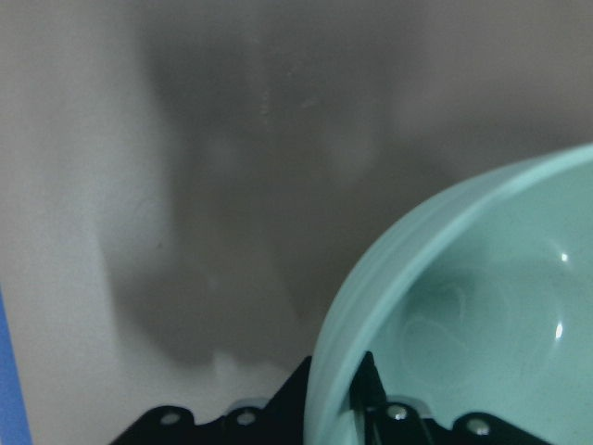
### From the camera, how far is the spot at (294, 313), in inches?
~6.2 inches

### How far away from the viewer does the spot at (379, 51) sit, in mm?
~143 millimeters

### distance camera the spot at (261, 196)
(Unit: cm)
~14.7 centimeters

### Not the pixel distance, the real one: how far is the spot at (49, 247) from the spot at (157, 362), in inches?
~2.1 inches

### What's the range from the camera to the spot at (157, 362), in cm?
~15.3 centimeters

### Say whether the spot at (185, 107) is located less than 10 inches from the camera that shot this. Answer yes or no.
yes

